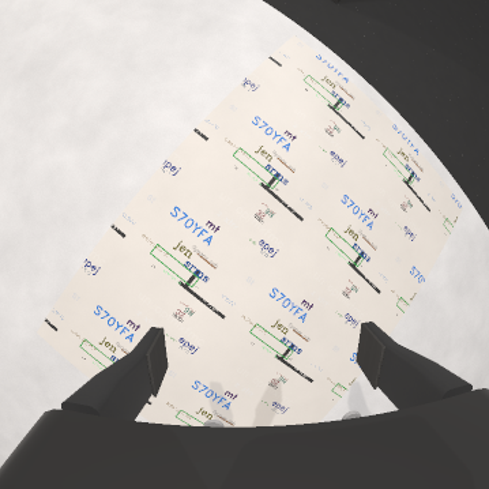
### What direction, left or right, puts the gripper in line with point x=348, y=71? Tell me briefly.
Right.

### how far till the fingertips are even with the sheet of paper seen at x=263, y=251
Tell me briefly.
Something like 74 mm.

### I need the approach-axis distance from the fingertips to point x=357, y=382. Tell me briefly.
That'd be 67 mm.

